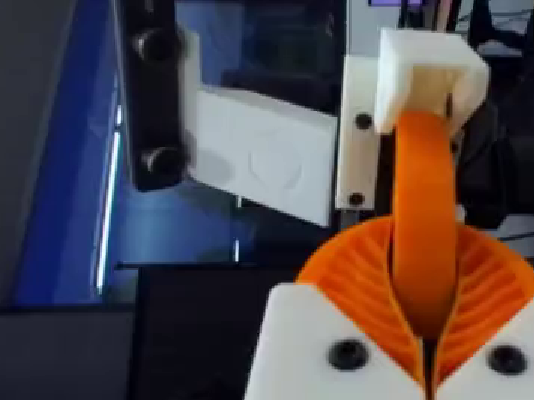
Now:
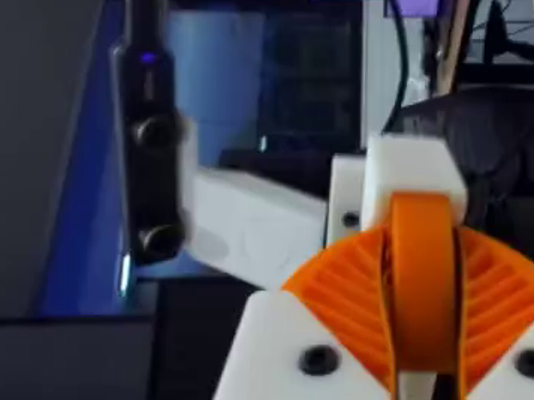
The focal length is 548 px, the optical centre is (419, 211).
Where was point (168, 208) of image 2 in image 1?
[170, 132]
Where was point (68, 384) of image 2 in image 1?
[45, 375]
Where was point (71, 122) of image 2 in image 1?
[45, 110]
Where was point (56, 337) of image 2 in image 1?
[32, 327]
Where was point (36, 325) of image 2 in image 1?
[11, 315]
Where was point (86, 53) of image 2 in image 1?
[60, 41]
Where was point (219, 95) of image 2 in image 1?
hidden
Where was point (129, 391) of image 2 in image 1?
[109, 381]
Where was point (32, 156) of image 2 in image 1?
[4, 145]
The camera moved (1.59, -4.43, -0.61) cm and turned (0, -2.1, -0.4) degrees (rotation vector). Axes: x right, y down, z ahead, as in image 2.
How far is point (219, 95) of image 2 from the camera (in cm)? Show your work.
Same point in image 1: hidden, so can't triangulate
Depth by eye ≈ 312.6 cm
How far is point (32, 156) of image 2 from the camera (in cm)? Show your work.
Same point in image 1: (4, 145)
Lens distortion: small
Without the rotation = (4, 145) rotated by (0, 2.1, 0.4) degrees = (35, 144)
Shift in y = 144 - 156 = -12 px
Pixels from centre = 144 - 211 = -67 px
Depth = (focal length * move down - pixels from centre * move ahead) / shift = (548 * (-4.43) - (-67) * (-0.61)) / (-12) = (-2427.64 - 40.87) / (-12) = -2468.51 / (-12) = 205.7 cm
